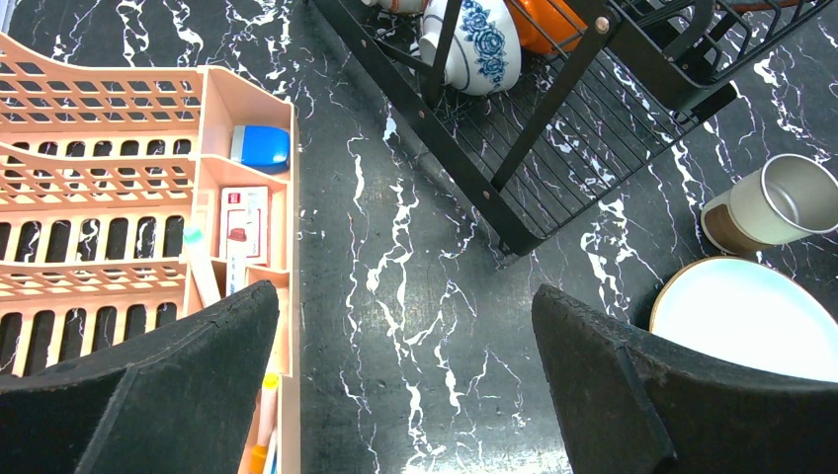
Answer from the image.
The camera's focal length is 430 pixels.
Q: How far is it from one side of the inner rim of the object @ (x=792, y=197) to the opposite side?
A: 73 millimetres.
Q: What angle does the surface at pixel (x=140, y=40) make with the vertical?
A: 90°.
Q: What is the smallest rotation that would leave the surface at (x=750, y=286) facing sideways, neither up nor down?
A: 69°.
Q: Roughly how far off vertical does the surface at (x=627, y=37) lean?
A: 3°.
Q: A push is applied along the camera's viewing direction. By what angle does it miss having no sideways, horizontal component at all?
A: 21°.
